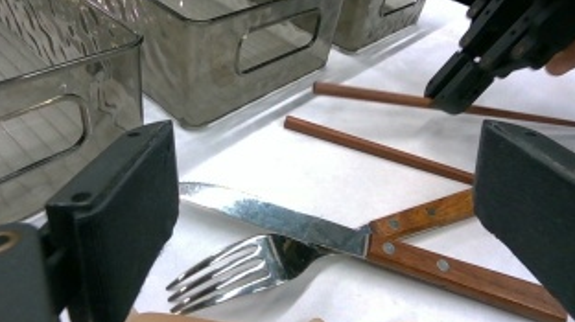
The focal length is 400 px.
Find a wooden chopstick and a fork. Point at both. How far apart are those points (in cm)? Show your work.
Wooden chopstick: at (323, 89), depth ≈ 30.1 cm
Fork: at (266, 260), depth ≈ 17.5 cm
Gap across the image ≈ 9.0 cm
Depth gap = 30.1 − 17.5 = 12.6 cm
Distance = √(gap across the image² + depth gap²) = √(9.0² + 12.6²) = 15.5 cm
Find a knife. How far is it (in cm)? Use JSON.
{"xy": [367, 241], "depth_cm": 19.4}
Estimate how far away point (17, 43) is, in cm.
29.4
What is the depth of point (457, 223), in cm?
23.1
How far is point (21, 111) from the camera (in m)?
0.155
